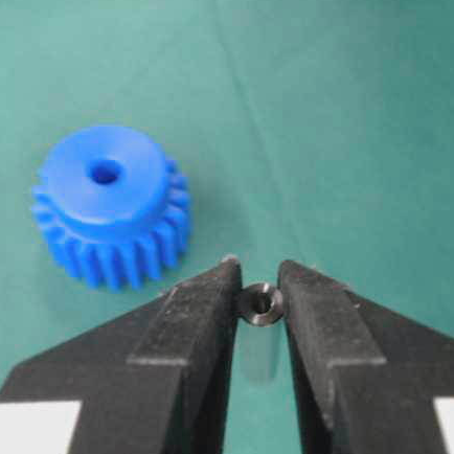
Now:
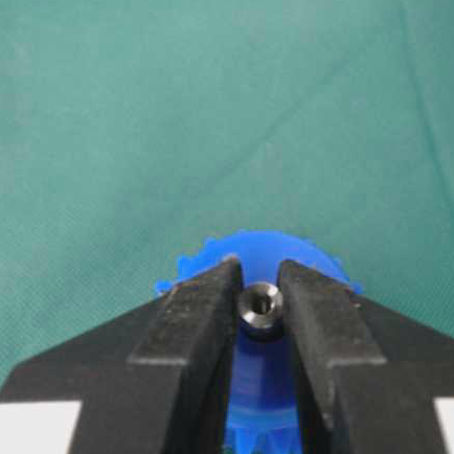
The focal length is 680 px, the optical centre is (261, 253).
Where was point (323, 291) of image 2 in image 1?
on the gripper
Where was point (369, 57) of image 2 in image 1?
[197, 38]
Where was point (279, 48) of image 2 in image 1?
[133, 38]
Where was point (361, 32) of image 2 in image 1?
[191, 23]
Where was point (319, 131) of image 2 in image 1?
[162, 87]
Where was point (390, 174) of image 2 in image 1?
[212, 110]
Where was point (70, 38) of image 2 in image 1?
out of view
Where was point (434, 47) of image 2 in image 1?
[243, 28]
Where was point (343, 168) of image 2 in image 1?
[179, 109]
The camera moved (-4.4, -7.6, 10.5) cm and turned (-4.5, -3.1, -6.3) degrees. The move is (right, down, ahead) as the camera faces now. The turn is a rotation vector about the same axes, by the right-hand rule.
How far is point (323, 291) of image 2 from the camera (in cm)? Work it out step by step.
Match in image 1: it moves with the camera, so can't triangulate
Depth by eye ≈ 12.6 cm
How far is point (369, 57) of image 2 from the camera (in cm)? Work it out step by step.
Match in image 1: (197, 38)
Lens distortion: small
With the camera's turn undone = (197, 38) rotated by (4.5, 3.1, 6.3) degrees = (260, -26)
Parallax in x = 260 - 369 = -109 px
Pixels from centre = 260 - 261 = -1 px
Depth = (focal length · move right - pixels from centre · move ahead) / parallax = (680 · (-4.4) - (-1) · 10.5) / (-109) = (-2992 - (-10.5)) / (-109) = -2981.5 / (-109) = 27.4 cm
